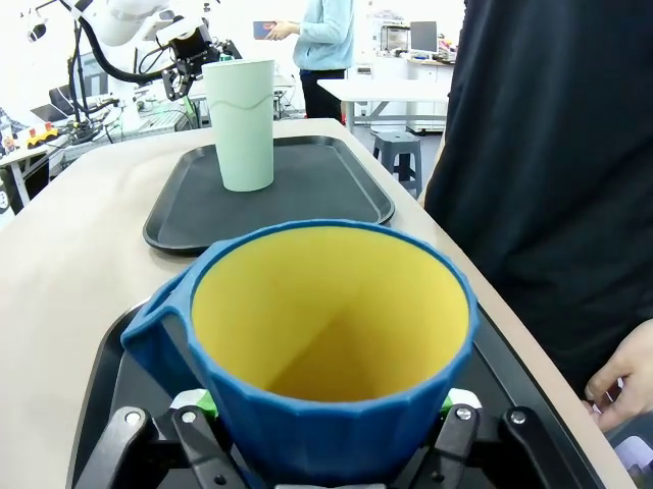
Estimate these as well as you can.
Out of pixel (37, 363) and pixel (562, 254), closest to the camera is pixel (37, 363).
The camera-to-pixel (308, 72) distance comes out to 1845 mm.
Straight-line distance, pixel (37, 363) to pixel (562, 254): 470 mm.
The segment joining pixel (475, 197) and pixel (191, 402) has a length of 363 mm.
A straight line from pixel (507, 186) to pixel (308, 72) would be 1788 mm long.
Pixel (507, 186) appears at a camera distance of 339 mm.
